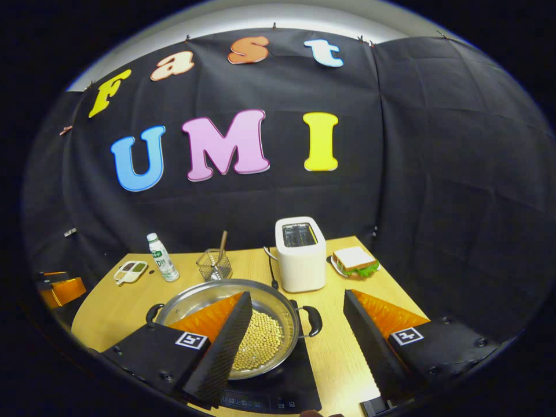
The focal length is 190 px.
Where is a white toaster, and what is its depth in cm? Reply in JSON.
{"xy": [300, 241], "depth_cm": 48.3}
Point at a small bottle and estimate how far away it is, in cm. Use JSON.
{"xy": [161, 258], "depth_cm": 49.2}
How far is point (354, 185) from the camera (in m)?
0.90
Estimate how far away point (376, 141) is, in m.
0.84
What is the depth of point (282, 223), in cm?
61.5
